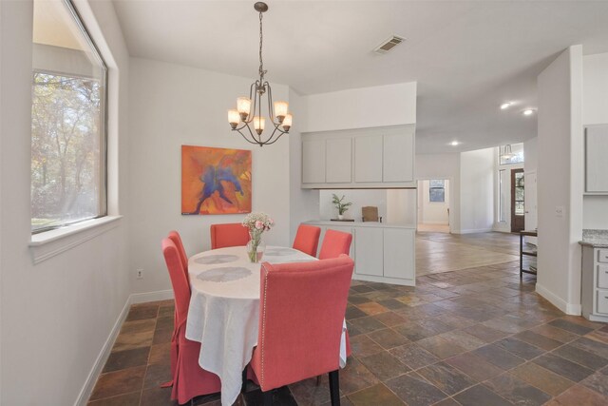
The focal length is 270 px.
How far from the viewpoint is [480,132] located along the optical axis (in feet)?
22.5

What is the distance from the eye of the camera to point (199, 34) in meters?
2.84

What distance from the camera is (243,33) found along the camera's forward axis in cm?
283

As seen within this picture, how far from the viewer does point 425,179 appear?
32.2ft

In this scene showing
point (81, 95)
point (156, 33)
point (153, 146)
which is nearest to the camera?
point (81, 95)

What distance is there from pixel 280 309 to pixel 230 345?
16.2 inches

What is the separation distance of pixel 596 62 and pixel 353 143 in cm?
297

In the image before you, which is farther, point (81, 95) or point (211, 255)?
point (211, 255)

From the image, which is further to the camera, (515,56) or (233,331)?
(515,56)

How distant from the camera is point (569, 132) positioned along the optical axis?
2986 mm

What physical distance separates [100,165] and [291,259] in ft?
6.10

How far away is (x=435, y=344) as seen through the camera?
2381mm

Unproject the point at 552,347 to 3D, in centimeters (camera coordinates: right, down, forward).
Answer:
(213, 124, 234)

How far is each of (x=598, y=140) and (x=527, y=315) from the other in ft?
6.84

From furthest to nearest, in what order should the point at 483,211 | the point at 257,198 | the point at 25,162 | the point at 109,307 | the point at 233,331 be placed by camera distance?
the point at 483,211 > the point at 257,198 > the point at 109,307 > the point at 233,331 > the point at 25,162

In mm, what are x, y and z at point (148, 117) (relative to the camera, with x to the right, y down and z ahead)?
(-1888, -1039, 3312)

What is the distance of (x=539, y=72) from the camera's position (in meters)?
3.62

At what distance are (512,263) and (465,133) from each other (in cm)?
342

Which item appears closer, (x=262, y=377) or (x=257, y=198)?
(x=262, y=377)

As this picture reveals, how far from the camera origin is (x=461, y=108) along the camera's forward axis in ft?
16.9

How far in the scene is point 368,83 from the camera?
4.06 m

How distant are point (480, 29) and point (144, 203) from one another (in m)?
4.13

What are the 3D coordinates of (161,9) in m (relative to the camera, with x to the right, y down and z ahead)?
(-1.30, -1.75, 2.47)
